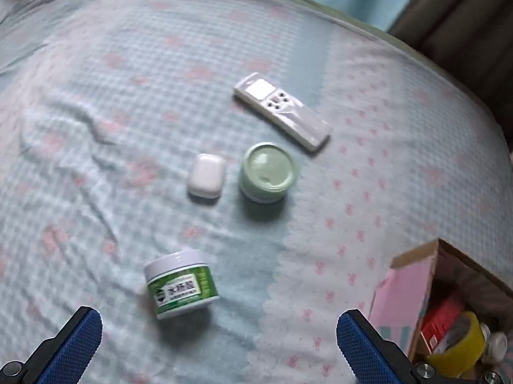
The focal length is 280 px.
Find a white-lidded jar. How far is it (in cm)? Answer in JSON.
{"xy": [180, 283], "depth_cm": 26.1}
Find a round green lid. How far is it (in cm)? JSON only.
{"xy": [269, 169], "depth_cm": 32.8}
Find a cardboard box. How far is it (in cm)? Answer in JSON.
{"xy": [401, 298], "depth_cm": 27.0}
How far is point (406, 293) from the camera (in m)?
0.265
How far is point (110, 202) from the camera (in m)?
0.344
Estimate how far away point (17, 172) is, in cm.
34.5
